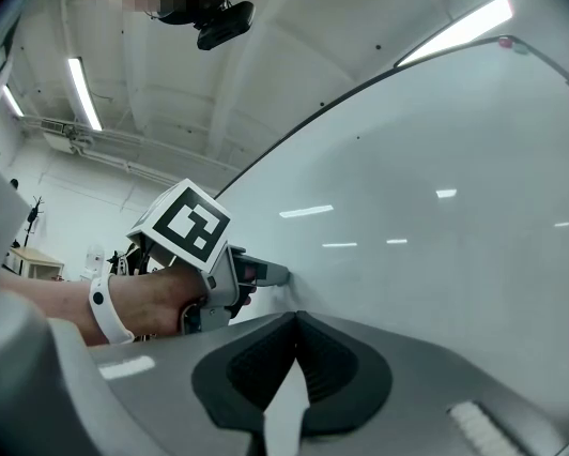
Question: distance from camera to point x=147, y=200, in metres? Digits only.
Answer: 2.495

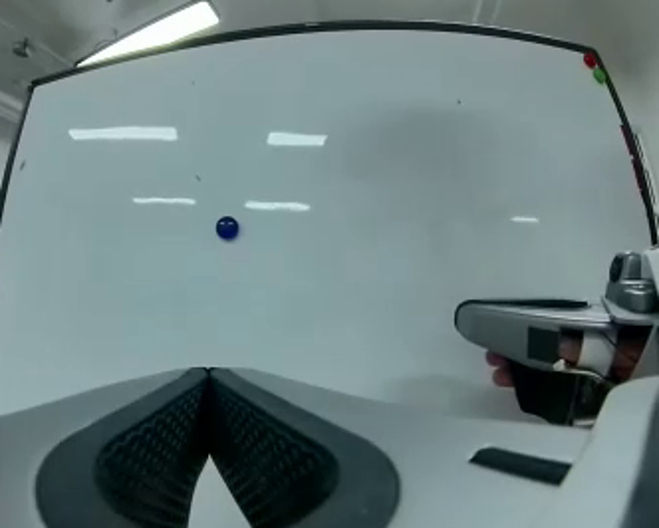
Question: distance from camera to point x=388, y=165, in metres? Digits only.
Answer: 0.398

